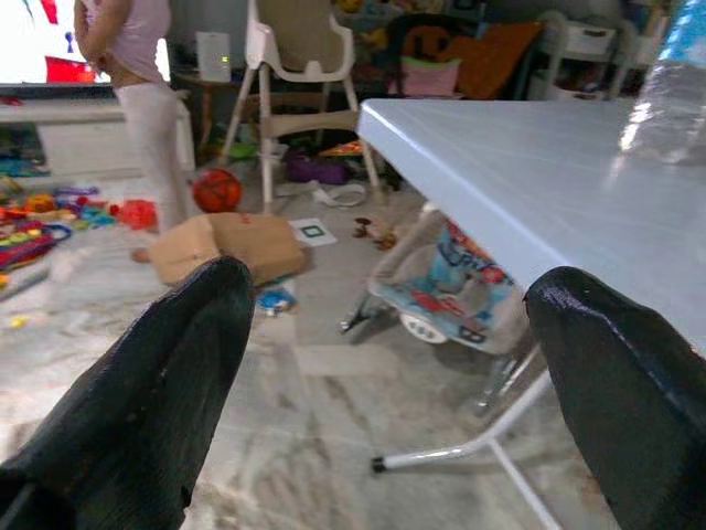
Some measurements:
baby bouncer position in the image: [462, 293]
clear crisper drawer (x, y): clear crisper drawer not found
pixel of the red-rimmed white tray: not in the image
